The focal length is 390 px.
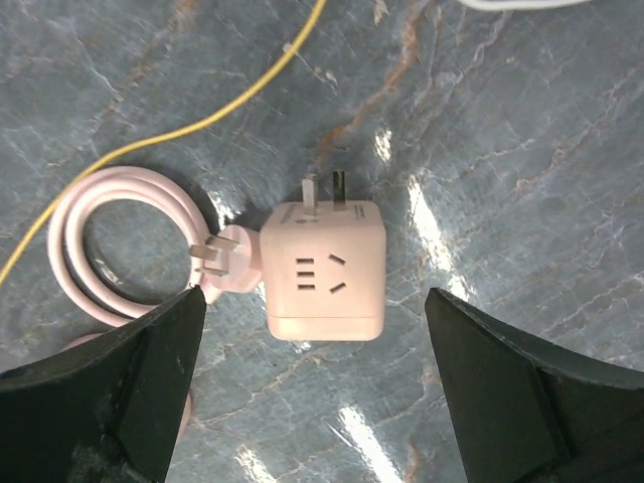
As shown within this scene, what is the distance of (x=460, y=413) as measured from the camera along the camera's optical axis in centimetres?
11.5

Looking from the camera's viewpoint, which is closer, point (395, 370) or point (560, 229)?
point (560, 229)

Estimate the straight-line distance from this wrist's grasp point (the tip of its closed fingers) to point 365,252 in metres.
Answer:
0.04

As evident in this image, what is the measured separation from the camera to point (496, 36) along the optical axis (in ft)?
0.63

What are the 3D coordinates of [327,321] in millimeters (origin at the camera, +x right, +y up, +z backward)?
(3, -37, -183)

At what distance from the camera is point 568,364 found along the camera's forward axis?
0.08m

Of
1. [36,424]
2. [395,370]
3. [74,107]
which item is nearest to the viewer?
[36,424]

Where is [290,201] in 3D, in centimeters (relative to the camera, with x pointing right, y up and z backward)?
(-1.7, 2.3, -22.5)

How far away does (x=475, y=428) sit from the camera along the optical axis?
0.342ft

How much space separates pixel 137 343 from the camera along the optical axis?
9.6cm

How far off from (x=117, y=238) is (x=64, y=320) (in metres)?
0.07

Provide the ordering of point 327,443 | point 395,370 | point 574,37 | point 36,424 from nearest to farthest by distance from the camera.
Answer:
1. point 36,424
2. point 574,37
3. point 395,370
4. point 327,443

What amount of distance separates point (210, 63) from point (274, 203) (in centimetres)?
8.0

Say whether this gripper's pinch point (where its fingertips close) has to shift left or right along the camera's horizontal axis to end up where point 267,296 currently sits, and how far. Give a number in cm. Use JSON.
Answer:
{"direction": "left", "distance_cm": 2.3}

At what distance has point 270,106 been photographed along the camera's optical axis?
0.21m

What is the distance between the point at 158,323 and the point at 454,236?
171 mm

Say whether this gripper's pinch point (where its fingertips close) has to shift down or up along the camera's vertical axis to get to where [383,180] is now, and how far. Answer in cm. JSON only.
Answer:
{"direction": "up", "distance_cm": 5.5}

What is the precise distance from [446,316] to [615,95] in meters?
0.16

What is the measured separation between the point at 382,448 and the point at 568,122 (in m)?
0.24

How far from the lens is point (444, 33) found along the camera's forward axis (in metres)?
0.19

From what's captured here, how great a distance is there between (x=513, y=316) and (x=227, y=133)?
201mm

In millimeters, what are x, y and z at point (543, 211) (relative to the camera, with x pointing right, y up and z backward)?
(125, 17, -218)

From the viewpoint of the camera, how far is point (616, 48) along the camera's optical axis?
0.19 meters

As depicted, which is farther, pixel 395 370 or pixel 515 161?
pixel 395 370

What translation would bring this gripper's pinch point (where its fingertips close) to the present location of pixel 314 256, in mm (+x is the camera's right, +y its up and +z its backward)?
(-1, 15, -24)

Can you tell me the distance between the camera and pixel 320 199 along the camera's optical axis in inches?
8.80
